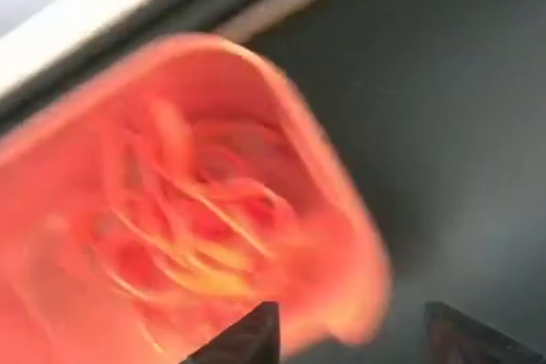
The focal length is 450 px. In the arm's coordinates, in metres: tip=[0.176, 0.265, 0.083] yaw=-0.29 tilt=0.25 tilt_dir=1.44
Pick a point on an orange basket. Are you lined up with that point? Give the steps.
Orange basket: at (159, 209)
Going straight down, the gripper lands at: (344, 264)
Gap right in the picture ≈ -0.073 m
Gap up in the picture ≈ 0.025 m
Picture right, in the arm's axes = (cos(yaw), sin(yaw)) = (cos(-0.29), sin(-0.29)) = (0.958, -0.286)
Picture up, in the arm's axes = (-sin(yaw), cos(yaw)) = (0.286, 0.958)
Move = gap right · picture right + gap up · picture up = -0.073 · (0.958, -0.286) + 0.025 · (0.286, 0.958) = (-0.063, 0.045) m
Goal = tip + move = (0.176, 0.265) + (-0.063, 0.045) = (0.113, 0.310) m
Distance to move = √((-0.063)² + 0.045²) = 0.077 m
Lined up (within 0.02 m)? 0.077 ≥ 0.02, so no
